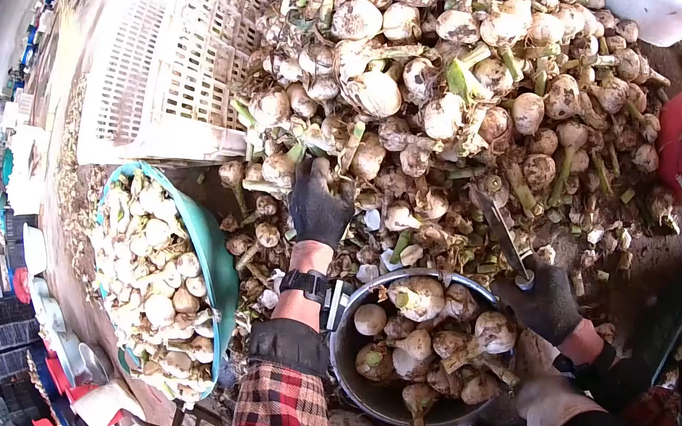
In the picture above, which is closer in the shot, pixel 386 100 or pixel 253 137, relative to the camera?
pixel 386 100

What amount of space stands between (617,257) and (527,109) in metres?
0.326

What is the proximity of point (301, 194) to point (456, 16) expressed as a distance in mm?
288

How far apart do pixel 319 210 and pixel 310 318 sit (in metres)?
0.133

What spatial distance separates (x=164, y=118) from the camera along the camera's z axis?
401mm

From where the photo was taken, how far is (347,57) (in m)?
0.312

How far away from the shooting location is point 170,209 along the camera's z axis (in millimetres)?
509

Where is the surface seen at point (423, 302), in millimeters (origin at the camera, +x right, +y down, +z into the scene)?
(101, 114, 364)

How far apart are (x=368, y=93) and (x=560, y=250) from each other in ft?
1.313

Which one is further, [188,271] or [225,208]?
[225,208]

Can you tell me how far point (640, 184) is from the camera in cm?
33.6

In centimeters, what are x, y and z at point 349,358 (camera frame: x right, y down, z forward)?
(0.6, 23.1, 44.7)

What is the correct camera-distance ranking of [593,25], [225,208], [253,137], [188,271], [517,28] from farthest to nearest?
[225,208]
[253,137]
[188,271]
[593,25]
[517,28]

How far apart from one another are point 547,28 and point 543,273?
1.040 feet

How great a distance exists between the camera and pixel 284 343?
283 mm

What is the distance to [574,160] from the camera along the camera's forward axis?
0.338 metres

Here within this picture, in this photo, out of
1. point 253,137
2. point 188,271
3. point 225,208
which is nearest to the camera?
point 188,271

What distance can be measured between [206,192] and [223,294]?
0.873 feet

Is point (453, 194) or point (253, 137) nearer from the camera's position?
point (453, 194)

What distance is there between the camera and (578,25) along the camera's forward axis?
0.906 feet

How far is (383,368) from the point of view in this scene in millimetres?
428

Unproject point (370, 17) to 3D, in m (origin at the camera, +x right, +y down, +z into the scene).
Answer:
(0.026, -0.223, 0.298)

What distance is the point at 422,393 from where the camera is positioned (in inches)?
15.62
